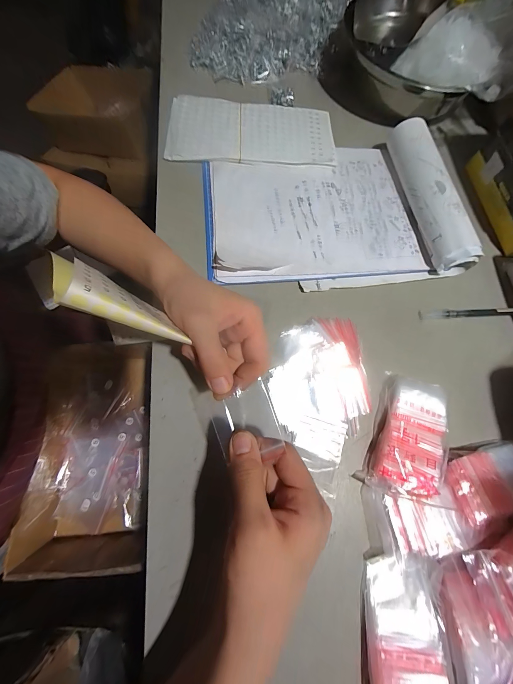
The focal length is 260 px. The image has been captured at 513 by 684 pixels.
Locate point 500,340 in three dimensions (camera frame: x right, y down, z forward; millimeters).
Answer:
(303, -2, 328)

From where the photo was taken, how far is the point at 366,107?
436 millimetres

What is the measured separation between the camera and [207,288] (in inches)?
8.96

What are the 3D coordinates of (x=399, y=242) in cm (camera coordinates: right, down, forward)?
(18.7, -13.0, 34.6)

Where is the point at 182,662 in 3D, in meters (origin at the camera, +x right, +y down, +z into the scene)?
(-0.054, 0.234, 0.193)

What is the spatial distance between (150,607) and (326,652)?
15.4 cm

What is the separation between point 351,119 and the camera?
17.48 inches

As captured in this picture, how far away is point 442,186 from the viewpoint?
333 mm

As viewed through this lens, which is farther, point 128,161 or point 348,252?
point 128,161

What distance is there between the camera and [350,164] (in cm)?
38.9

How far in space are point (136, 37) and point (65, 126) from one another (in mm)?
748

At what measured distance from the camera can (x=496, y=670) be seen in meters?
0.21

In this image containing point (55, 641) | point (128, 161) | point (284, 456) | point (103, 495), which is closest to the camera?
point (284, 456)

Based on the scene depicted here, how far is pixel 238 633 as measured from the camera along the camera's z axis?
151mm

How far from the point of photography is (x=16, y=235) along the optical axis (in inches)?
11.05

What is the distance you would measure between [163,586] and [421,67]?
705mm

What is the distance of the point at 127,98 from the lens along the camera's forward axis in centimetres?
100.3

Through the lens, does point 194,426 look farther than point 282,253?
No

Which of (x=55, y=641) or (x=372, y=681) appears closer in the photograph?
(x=372, y=681)

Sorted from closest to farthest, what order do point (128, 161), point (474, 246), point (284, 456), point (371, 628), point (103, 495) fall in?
point (284, 456) < point (371, 628) < point (474, 246) < point (103, 495) < point (128, 161)

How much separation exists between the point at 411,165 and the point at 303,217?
159 millimetres

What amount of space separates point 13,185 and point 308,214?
32.4 cm

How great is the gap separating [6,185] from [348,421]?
40.9 centimetres
